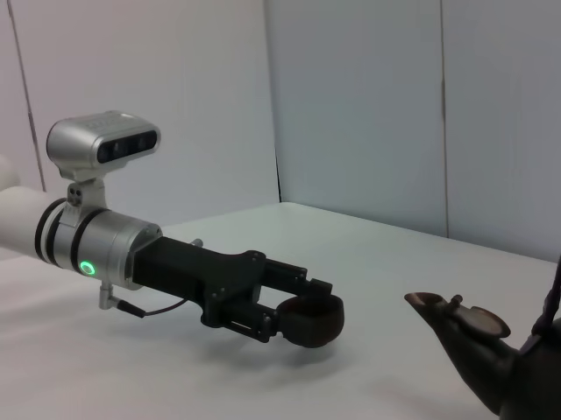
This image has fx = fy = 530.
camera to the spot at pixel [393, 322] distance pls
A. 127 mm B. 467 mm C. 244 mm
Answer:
B.
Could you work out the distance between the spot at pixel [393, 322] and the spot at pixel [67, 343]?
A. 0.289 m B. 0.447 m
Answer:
A.
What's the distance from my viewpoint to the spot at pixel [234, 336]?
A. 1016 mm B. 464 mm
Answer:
B.
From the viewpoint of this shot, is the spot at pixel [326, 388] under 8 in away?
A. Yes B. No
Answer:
B.
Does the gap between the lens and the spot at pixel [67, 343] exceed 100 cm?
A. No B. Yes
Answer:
A.
